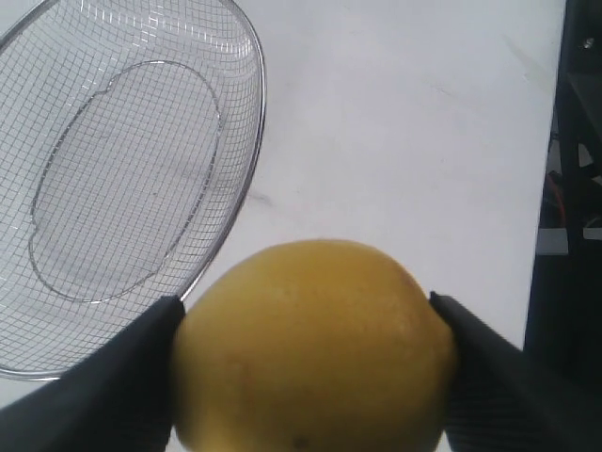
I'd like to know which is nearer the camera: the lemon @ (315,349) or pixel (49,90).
the lemon @ (315,349)
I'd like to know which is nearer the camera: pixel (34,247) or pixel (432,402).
pixel (432,402)
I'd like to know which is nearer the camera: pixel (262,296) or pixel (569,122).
pixel (262,296)
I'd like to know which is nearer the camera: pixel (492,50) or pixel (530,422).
pixel (530,422)
